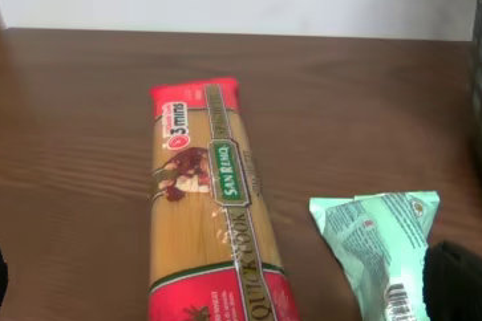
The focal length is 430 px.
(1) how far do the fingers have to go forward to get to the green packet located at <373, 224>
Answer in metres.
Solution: 0.133
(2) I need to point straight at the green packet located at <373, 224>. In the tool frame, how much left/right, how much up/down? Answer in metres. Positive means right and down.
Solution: [+0.098, +0.105]
